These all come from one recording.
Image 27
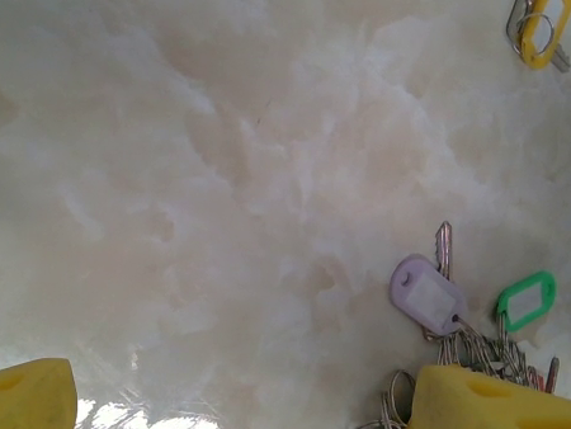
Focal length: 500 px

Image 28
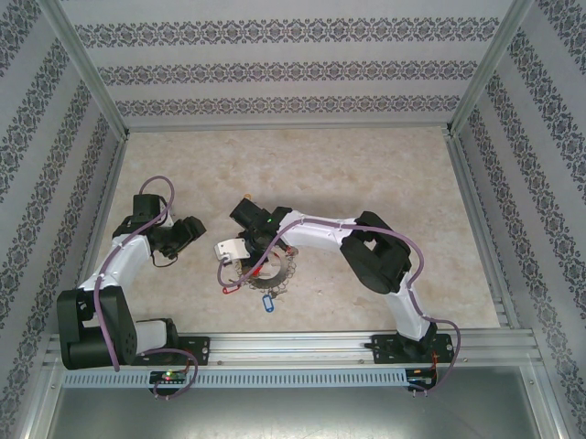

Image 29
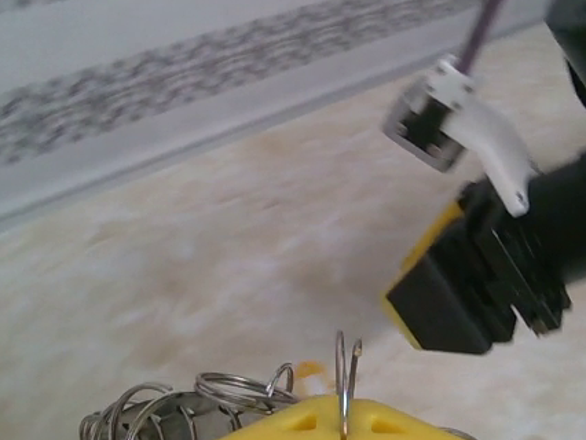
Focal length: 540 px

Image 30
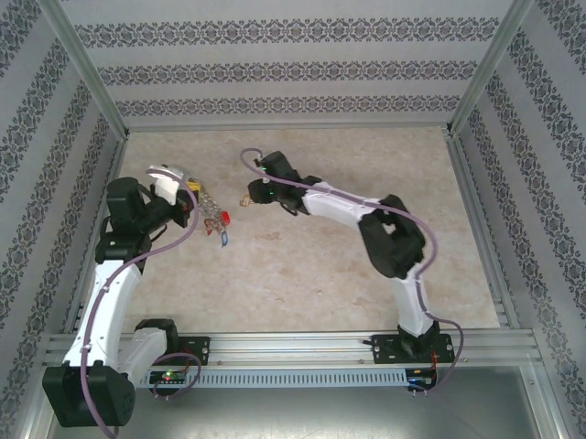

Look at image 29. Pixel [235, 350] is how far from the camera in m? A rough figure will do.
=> 0.41 meters.
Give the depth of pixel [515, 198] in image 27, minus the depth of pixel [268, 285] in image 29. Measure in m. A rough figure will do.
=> -0.21 meters.
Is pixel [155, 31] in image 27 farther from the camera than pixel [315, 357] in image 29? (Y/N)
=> N.
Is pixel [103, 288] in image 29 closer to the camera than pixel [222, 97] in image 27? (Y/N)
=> N.
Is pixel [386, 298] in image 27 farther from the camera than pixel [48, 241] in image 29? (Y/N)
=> N.
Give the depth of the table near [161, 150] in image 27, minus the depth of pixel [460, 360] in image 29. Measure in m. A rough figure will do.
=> -0.25 meters.
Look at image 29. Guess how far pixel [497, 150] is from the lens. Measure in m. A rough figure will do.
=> 0.24 meters.
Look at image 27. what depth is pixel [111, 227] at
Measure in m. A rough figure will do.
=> 0.14 meters.
